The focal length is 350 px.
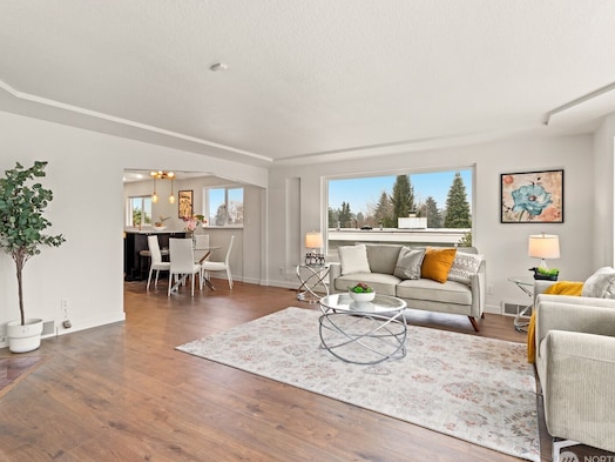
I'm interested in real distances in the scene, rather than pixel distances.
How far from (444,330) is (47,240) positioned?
14.0 feet

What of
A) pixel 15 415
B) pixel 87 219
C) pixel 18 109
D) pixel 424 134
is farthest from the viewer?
pixel 424 134

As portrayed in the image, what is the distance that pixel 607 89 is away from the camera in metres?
3.12

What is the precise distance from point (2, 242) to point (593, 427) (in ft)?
15.2

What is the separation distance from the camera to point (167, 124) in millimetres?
3908

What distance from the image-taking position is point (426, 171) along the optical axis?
5.55 m

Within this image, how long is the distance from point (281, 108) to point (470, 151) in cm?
304

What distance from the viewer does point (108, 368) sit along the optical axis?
2862 millimetres

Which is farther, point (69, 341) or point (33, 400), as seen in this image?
point (69, 341)

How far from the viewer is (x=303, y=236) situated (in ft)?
21.9

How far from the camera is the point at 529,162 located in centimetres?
479

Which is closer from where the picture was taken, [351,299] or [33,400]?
[33,400]

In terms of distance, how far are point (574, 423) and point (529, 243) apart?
2.94m

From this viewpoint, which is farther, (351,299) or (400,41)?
(351,299)

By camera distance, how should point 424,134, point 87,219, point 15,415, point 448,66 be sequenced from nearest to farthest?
1. point 15,415
2. point 448,66
3. point 87,219
4. point 424,134

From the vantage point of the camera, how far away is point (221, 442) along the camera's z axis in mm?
1926

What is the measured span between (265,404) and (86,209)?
3.10 metres

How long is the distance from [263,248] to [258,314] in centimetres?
255

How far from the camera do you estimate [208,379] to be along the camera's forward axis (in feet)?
8.86

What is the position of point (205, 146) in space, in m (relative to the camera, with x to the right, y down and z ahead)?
(-1.44, -1.19, 4.88)

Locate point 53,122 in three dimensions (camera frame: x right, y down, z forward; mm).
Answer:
(-2720, -1155, 3610)

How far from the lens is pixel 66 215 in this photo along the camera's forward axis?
3.75 meters

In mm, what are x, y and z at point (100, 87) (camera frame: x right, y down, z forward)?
(-1724, -1190, 2825)
